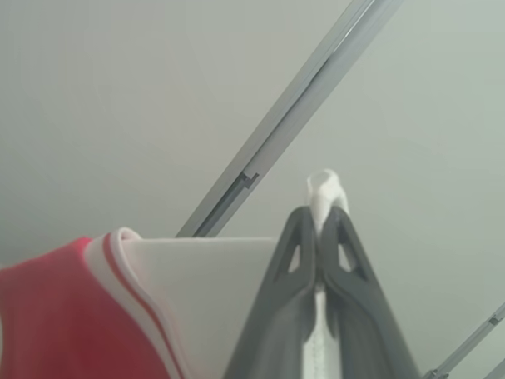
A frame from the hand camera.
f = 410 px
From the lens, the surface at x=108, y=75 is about 604 mm away.
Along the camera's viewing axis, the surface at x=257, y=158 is 746 mm out.
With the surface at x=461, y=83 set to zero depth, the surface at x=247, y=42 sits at -130 mm.
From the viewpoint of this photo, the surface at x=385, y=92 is 732 mm away.
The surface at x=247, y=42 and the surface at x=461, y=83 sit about 444 mm from each other.
